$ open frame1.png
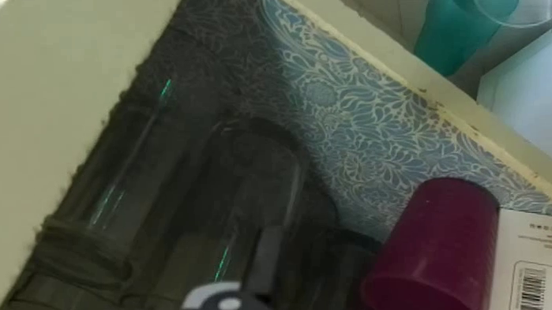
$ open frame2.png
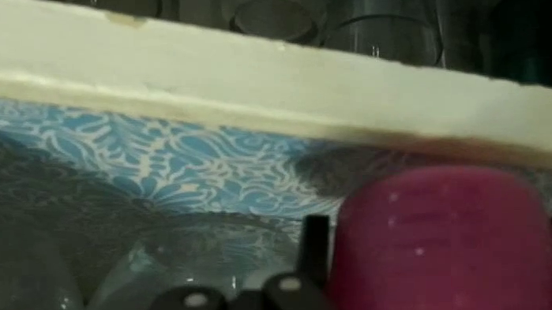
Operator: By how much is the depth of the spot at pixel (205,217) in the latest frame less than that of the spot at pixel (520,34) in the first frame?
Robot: 0.484 m
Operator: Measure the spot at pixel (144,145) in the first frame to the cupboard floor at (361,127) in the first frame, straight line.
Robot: ~0.127 m
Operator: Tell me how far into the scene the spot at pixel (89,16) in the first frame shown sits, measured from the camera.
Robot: ~0.205 m
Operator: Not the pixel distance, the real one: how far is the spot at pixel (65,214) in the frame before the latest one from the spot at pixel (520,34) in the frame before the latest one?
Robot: ~0.595 m
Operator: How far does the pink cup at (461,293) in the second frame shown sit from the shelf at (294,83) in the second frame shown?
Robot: ~0.065 m
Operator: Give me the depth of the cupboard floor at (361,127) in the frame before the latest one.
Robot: ~0.354 m
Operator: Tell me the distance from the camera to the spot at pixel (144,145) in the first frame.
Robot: ~0.330 m
